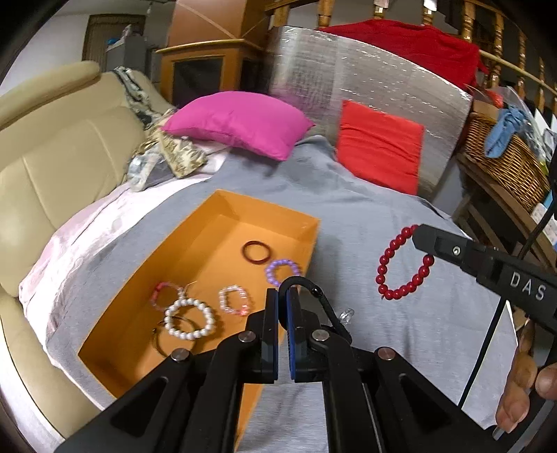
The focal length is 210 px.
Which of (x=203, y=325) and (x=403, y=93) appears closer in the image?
(x=203, y=325)

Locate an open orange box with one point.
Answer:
(306, 223)

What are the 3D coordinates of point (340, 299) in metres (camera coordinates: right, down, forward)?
(0.100, 0.095, 0.323)

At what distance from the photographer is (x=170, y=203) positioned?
17.03 inches

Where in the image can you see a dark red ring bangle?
(257, 251)

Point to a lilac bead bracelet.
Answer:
(281,270)

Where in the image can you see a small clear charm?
(345,314)

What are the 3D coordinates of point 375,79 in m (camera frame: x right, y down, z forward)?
(0.446, -0.731, 0.697)

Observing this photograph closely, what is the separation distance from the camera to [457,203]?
0.92 metres

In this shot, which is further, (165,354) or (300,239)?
(300,239)

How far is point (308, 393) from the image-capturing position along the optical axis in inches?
8.22

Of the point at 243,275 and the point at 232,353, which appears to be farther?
the point at 243,275

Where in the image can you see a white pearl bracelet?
(189, 318)

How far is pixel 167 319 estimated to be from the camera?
0.24 m

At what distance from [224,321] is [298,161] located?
48.8cm

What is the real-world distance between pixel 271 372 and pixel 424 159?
3.845ft

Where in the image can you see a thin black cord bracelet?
[306,289]

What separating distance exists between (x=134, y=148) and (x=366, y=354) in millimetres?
743

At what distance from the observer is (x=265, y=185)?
1.805 ft

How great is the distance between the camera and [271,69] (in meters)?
0.78

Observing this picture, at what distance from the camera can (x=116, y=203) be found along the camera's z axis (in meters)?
0.43

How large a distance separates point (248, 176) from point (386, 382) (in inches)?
22.40

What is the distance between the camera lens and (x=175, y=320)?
0.819ft
